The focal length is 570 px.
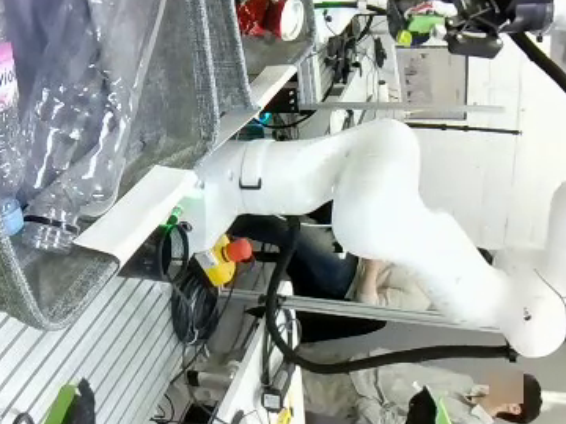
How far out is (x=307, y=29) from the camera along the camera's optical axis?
80.3 cm

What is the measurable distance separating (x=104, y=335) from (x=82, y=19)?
46.5 centimetres

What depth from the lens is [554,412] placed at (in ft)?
9.532

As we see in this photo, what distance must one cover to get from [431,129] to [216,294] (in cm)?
257.6

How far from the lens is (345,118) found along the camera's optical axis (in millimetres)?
2121

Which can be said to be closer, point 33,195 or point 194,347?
point 33,195

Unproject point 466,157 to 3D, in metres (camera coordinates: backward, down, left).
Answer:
(-3.381, -0.343, -1.127)

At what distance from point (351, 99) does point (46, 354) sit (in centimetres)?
181.3

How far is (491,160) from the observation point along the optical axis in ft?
10.953

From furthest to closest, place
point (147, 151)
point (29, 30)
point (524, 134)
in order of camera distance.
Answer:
point (524, 134) > point (147, 151) > point (29, 30)

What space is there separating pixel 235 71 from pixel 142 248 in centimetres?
30.5

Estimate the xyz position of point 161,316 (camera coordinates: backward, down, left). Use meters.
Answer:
(-0.908, 0.171, 0.199)

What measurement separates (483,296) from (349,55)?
1606 millimetres

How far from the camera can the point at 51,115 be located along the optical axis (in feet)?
1.377

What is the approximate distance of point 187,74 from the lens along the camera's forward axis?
0.510 m

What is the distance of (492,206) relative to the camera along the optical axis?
3517 millimetres

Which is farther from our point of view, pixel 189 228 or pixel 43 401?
pixel 189 228

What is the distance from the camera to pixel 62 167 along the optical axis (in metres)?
0.440

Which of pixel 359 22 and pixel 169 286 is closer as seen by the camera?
pixel 169 286

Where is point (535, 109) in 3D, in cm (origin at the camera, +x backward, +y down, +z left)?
(-310.4, -61.9, -148.7)

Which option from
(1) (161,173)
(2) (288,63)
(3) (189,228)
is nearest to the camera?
(1) (161,173)

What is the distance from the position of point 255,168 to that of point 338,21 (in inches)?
45.44

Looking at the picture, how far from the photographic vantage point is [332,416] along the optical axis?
103.53 inches
